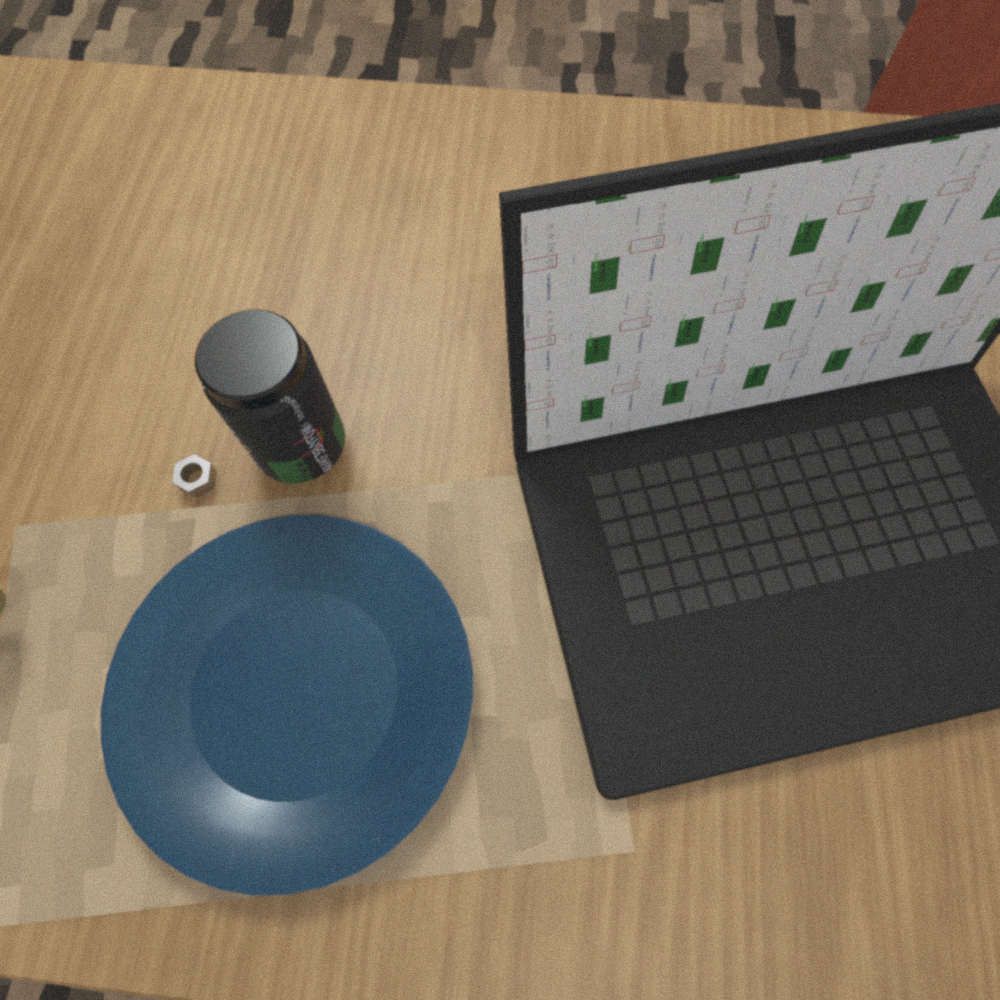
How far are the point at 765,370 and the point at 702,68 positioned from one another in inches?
56.76

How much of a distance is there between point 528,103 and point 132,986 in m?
0.744

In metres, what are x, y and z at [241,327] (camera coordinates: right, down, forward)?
(-0.159, -0.106, 0.461)

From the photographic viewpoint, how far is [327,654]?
505 millimetres

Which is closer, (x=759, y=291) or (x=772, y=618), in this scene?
(x=759, y=291)

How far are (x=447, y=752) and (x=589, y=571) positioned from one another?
5.95 inches

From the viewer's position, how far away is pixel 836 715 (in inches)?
18.82

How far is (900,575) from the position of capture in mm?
512

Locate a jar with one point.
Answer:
(271, 394)

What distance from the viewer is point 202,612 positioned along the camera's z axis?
511 millimetres

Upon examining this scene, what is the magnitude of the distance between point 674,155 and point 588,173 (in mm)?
81

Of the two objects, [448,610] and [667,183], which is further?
[448,610]

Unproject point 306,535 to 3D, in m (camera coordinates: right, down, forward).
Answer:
(-0.135, 0.025, 0.525)

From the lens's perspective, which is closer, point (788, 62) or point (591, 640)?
point (591, 640)

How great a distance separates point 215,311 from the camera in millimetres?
617

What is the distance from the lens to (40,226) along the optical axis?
65.3 cm

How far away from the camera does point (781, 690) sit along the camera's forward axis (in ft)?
1.589

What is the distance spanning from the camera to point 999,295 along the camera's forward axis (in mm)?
505

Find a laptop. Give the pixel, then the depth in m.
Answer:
(764, 442), 0.552 m
